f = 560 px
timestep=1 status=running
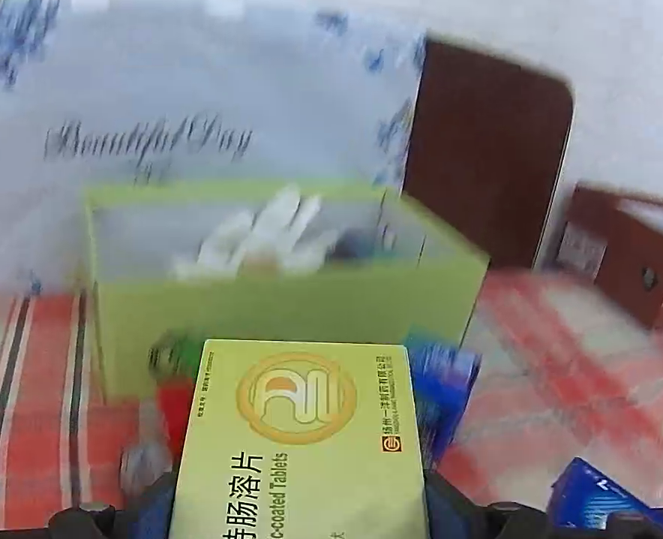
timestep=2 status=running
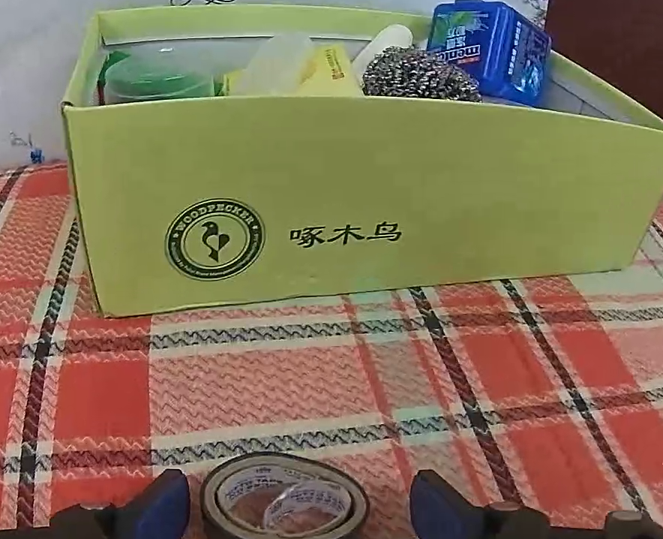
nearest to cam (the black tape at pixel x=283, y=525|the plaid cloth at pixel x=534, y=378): the black tape
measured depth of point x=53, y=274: 22.1cm
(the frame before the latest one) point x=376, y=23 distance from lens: 46.7cm
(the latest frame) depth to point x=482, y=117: 19.6cm
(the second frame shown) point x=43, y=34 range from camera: 27.8cm
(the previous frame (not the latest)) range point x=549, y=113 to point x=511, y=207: 12.0cm
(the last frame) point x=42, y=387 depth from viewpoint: 17.4cm
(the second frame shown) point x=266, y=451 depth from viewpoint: 15.6cm
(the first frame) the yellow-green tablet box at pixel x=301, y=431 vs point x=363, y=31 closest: the yellow-green tablet box at pixel x=301, y=431
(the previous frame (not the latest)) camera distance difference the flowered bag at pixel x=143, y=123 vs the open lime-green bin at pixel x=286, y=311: 7.5cm
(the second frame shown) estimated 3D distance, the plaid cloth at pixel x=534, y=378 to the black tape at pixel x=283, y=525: 12.1cm
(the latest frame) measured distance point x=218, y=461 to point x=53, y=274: 11.9cm
